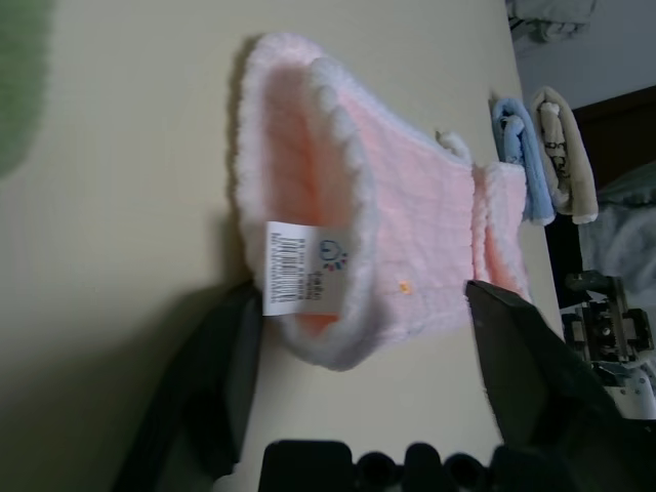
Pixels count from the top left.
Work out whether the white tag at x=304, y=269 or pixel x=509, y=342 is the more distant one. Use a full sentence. Seen from the camera, of the white tag at x=304, y=269 and pixel x=509, y=342 the further one is the white tag at x=304, y=269.
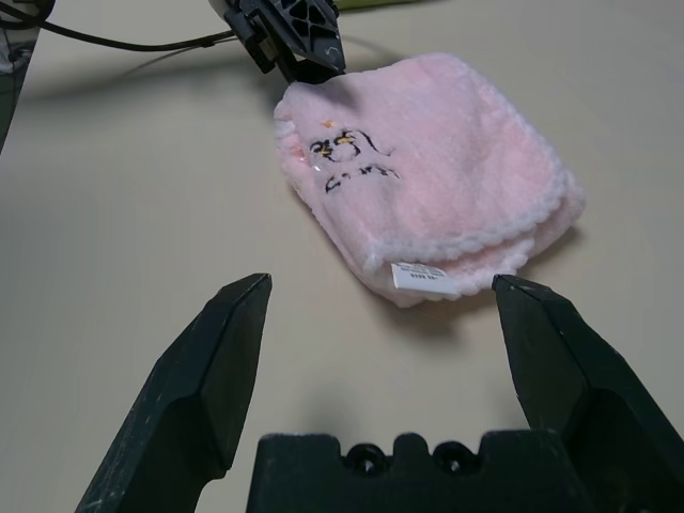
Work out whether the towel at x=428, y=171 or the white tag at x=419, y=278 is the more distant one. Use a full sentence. Seen from the camera, of the towel at x=428, y=171 and the white tag at x=419, y=278 the further one is the towel.
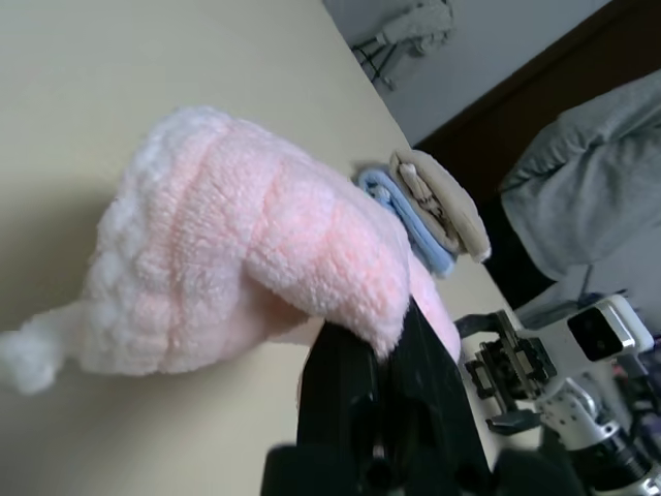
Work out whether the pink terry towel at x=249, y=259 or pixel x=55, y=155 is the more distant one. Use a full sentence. Seen from the camera, of the pink terry towel at x=249, y=259 and pixel x=55, y=155 the further one is pixel x=55, y=155.
